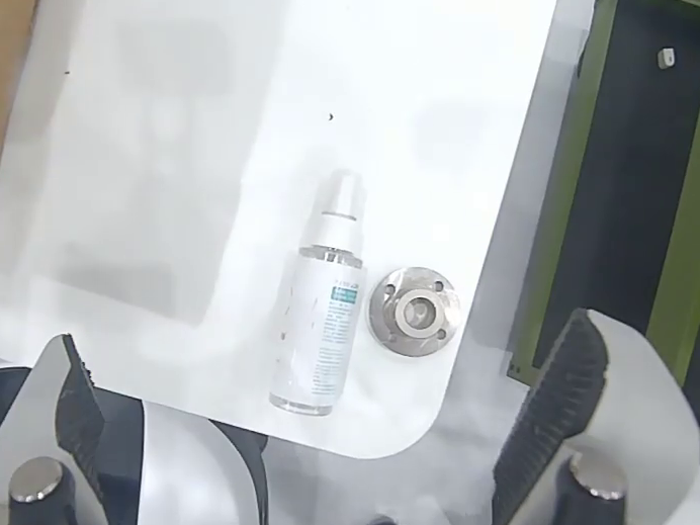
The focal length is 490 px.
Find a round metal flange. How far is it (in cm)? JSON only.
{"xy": [416, 310], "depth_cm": 30.8}
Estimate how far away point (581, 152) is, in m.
0.769
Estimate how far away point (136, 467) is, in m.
0.666
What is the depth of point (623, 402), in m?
0.085
